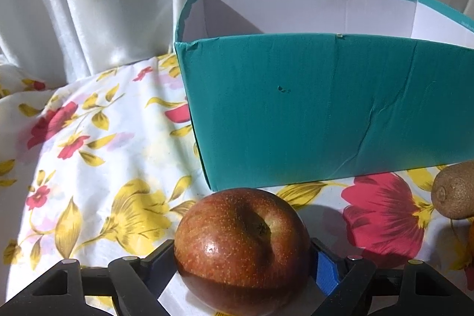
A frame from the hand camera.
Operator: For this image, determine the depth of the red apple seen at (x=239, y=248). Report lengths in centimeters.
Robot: 10.4
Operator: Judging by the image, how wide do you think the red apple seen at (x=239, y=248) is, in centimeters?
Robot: 5.6
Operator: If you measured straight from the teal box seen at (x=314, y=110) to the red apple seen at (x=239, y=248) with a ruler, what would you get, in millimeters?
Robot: 85
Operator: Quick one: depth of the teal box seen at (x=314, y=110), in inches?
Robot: 5.7
